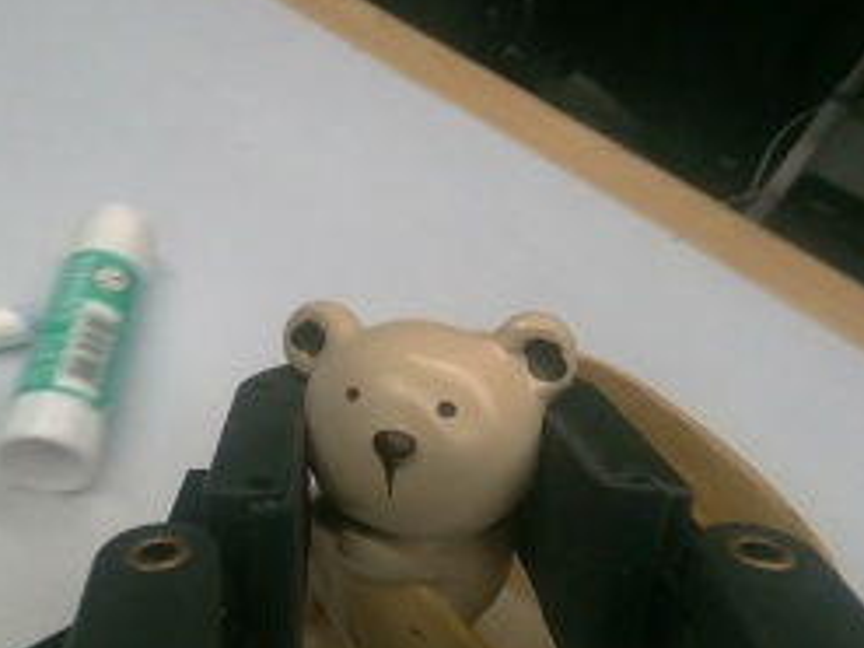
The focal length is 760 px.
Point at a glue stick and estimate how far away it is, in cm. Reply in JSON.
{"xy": [54, 439], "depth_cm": 18.5}
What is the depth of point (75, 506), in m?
0.199
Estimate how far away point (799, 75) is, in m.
1.477
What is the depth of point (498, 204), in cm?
34.3
